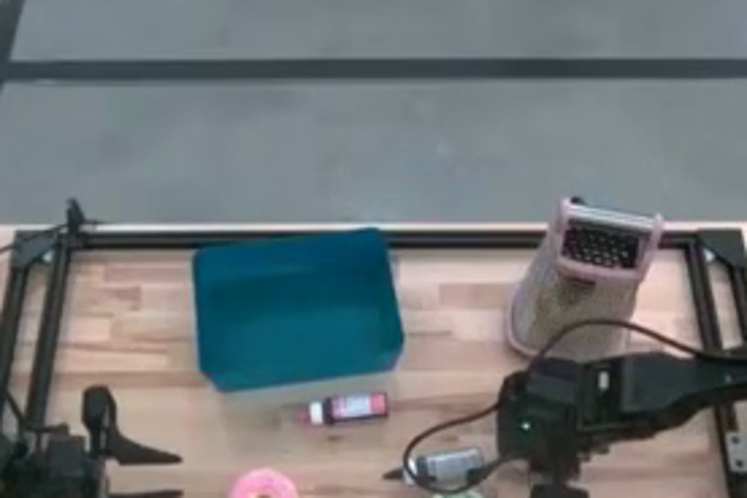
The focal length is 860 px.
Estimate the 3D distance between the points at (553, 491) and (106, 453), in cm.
47.5
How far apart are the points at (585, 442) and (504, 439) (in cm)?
8.9
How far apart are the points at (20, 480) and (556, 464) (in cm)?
56.3
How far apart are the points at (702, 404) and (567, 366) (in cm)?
22.6
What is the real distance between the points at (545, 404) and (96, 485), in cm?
46.0
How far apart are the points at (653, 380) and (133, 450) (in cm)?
51.4
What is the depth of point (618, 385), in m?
0.81
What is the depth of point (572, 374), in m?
0.99
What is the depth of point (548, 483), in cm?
93.8
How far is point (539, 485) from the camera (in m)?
0.94
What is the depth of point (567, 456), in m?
0.93
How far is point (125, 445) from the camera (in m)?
0.88
